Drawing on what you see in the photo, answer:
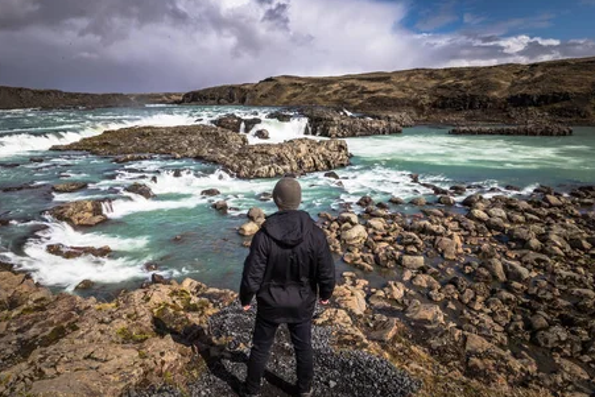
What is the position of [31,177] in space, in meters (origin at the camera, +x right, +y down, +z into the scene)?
(-18.83, -1.50, 23.63)

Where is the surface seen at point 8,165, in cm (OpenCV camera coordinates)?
(-2376, -272, 2733)

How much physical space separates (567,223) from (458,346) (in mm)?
12697

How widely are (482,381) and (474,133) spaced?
61.6m

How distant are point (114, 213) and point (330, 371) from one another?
621 inches

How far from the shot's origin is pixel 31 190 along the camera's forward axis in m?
20.2

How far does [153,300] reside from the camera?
8.00 m

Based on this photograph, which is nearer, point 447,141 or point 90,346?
point 90,346

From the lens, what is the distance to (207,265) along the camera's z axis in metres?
12.9

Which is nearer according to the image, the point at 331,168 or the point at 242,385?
the point at 242,385

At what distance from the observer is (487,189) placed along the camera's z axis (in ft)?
83.9

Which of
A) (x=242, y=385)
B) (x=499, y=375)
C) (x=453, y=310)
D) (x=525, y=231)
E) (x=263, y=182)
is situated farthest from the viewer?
(x=263, y=182)

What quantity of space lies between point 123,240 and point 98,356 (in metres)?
9.90

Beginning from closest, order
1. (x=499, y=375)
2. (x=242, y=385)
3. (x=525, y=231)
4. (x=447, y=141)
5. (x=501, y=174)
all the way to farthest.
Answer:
(x=242, y=385)
(x=499, y=375)
(x=525, y=231)
(x=501, y=174)
(x=447, y=141)

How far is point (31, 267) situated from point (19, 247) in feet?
6.16

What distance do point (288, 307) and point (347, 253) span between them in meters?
9.23

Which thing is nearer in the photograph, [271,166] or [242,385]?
[242,385]

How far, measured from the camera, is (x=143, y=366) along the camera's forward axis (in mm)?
5486

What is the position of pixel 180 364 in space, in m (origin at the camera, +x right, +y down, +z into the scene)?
(-1.93, 2.72, 5.69)

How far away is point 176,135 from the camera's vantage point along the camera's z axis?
39.9 meters

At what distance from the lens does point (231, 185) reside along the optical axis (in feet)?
80.9

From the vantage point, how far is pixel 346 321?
8.22m

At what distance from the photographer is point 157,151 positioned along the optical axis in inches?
1361
